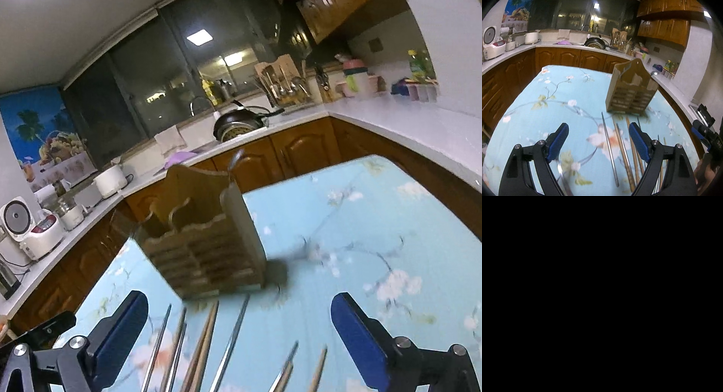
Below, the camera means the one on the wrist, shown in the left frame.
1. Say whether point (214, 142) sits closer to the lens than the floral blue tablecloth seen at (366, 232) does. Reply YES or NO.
NO
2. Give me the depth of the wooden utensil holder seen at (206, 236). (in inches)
10.7in.
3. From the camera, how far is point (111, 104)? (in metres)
Depth: 1.961m.
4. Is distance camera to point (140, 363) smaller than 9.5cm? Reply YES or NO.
NO
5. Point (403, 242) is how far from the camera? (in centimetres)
Estimated at 24.9cm.
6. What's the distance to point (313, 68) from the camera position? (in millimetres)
1393mm.
